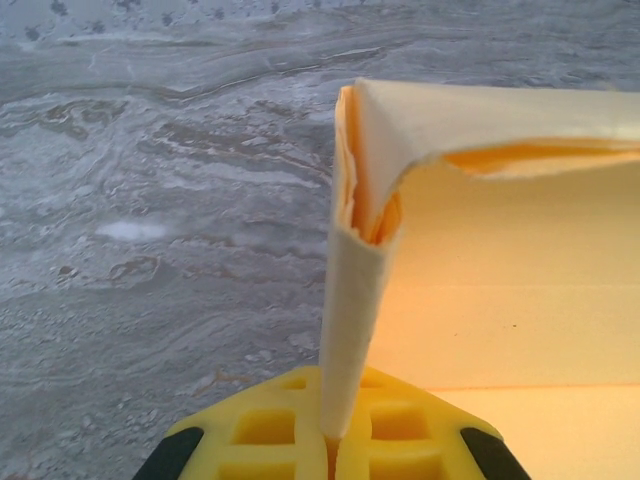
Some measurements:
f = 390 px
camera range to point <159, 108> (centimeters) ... 27
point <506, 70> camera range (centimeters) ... 36
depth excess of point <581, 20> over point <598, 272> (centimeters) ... 37
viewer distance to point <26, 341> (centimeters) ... 15
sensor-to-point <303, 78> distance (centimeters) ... 32
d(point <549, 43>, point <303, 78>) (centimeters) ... 28
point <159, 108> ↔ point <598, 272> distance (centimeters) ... 27
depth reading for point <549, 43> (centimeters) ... 41
